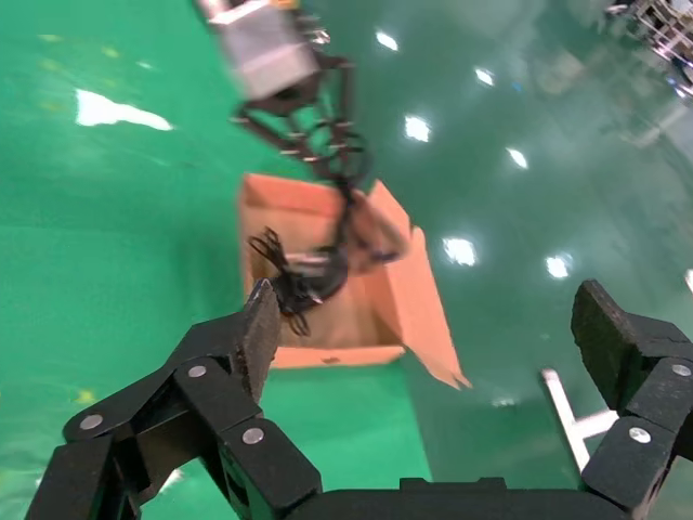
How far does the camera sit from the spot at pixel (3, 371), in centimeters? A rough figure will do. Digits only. 62
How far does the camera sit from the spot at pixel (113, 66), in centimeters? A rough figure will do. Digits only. 97
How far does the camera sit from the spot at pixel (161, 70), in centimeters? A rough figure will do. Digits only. 102
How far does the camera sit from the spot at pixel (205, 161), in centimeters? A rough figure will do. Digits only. 95
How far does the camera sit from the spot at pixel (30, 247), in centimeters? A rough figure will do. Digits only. 71
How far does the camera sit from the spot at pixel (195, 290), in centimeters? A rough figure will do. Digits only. 79
